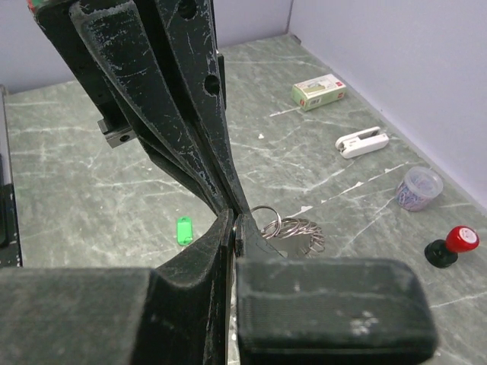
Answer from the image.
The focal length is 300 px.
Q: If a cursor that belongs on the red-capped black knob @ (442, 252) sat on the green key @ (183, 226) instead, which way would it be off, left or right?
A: left
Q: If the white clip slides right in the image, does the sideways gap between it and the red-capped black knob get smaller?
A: yes
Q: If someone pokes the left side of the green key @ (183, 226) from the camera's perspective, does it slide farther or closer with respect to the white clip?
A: closer
